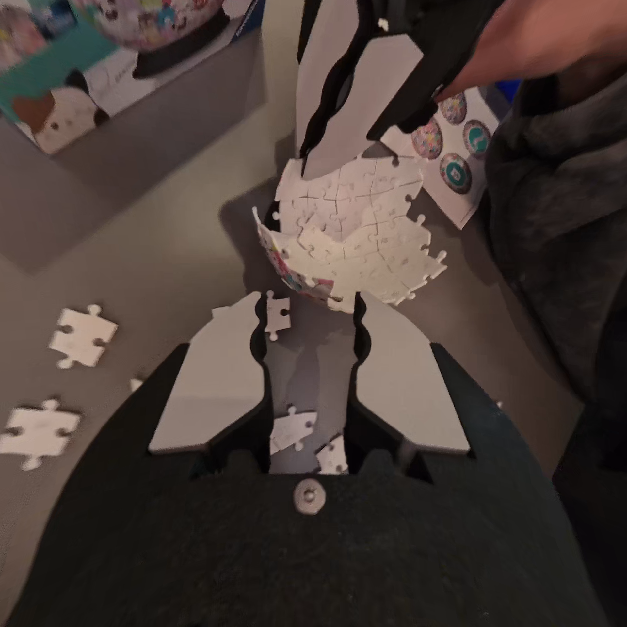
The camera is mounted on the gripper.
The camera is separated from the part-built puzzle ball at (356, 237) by 21.5 centimetres.
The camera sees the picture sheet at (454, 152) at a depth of 28.1 centimetres.
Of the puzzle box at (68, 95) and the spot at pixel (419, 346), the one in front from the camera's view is the spot at pixel (419, 346).
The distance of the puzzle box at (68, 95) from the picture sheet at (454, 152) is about 32.0 centimetres.
